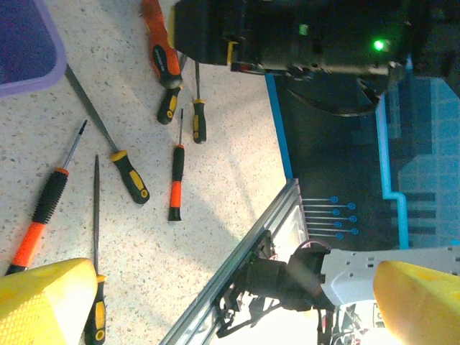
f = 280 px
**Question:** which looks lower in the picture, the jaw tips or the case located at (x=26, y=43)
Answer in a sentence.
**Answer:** In the picture, the jaw tips appear lower than the case located at (x=26, y=43).

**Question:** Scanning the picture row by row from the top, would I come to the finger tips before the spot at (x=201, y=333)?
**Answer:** Yes.

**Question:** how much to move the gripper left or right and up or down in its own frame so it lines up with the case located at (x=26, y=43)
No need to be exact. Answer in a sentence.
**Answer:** The alignment correction needed for the case located at (x=26, y=43) in the gripper frame is 13 cm to the left and 7 cm up.

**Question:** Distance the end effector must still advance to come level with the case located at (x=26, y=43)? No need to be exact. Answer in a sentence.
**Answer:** Ignoring sideways offset, the case located at (x=26, y=43) is ahead of the fingertips along the approach axis by 12 cm.

